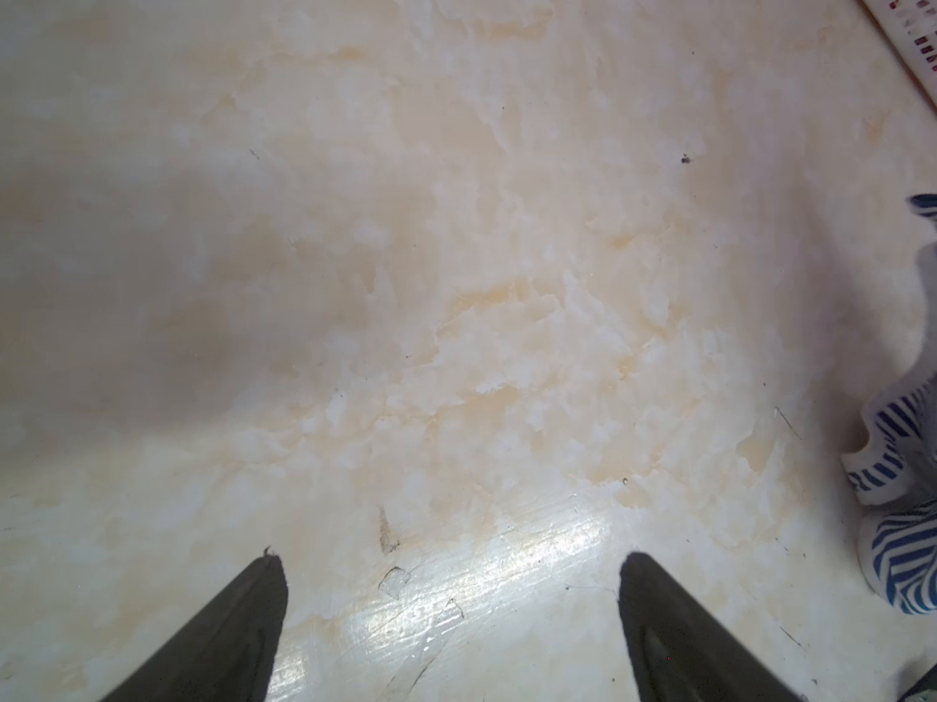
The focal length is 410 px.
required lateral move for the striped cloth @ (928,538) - Right
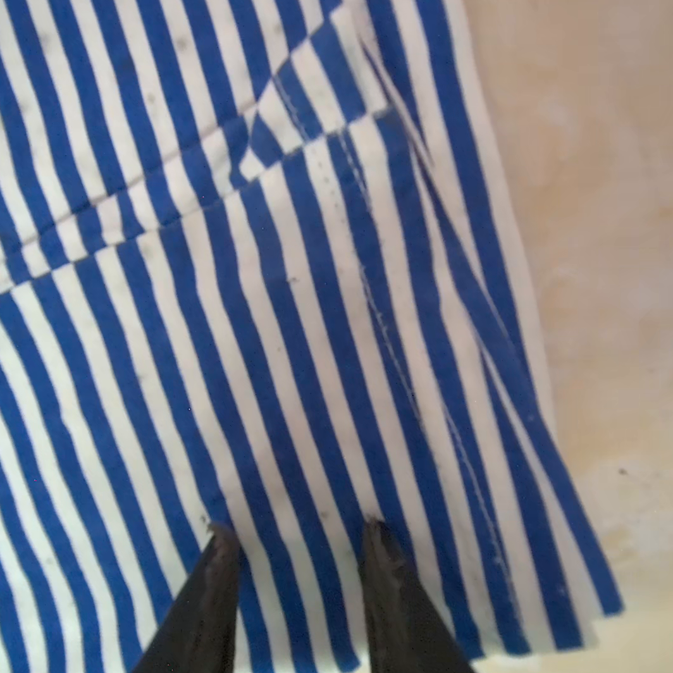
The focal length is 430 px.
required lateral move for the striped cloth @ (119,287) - Left
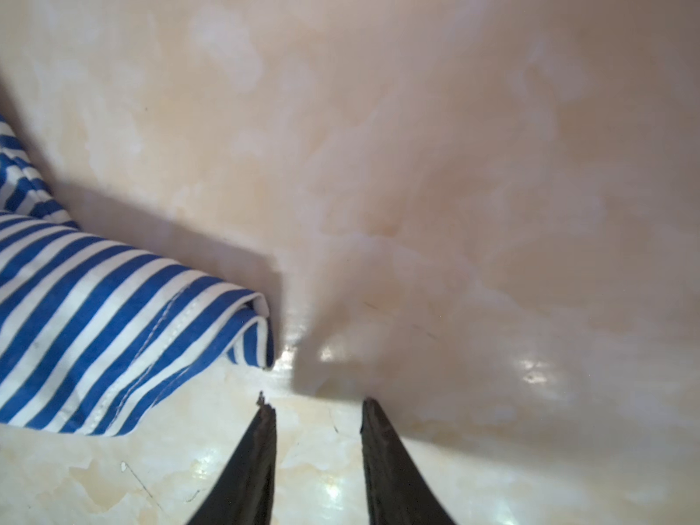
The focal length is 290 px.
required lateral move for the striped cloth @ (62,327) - Left
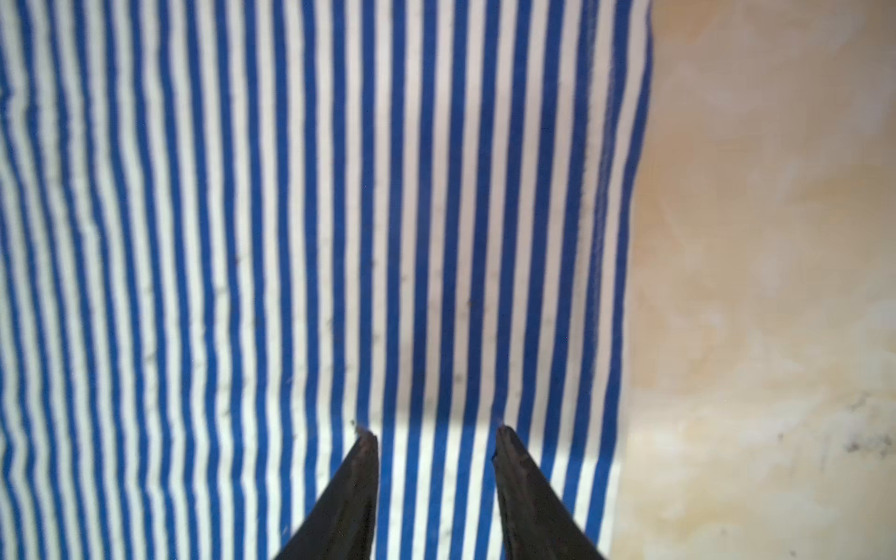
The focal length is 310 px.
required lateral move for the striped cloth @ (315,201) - Left
